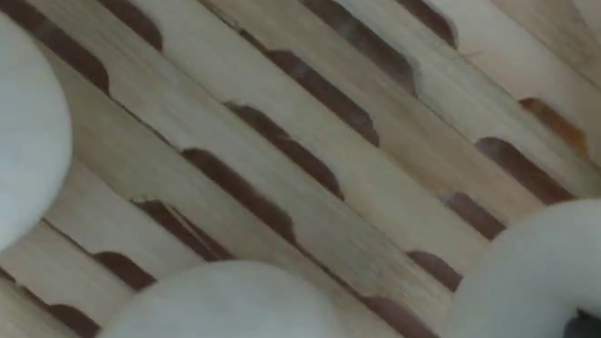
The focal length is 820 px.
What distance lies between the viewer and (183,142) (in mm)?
172

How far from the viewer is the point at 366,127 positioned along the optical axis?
18.1cm

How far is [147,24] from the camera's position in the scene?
0.176 meters

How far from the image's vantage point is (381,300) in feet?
0.560

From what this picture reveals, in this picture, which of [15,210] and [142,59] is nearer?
[15,210]

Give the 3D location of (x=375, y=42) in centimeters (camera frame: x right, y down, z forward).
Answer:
(1.7, -2.8, 18.4)

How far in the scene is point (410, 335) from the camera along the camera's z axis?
16.8cm

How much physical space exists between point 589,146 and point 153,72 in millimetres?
95

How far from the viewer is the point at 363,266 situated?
0.170 m

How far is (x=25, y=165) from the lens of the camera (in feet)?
0.457

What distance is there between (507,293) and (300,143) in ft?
0.235

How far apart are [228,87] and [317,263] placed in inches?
1.65

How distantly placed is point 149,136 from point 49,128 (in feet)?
0.098

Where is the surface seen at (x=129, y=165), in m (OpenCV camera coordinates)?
(-0.035, -0.001, 0.170)

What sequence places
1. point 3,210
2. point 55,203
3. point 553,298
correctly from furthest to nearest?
point 55,203 > point 3,210 > point 553,298

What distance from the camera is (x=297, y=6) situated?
0.179m

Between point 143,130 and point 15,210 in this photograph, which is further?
point 143,130

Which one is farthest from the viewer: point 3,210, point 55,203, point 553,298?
point 55,203

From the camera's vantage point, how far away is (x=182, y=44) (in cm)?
17.5

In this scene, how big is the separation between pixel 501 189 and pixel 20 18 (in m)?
0.107

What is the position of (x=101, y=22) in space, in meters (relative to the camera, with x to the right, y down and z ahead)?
(-0.041, -0.031, 0.172)

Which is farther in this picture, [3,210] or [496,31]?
[496,31]
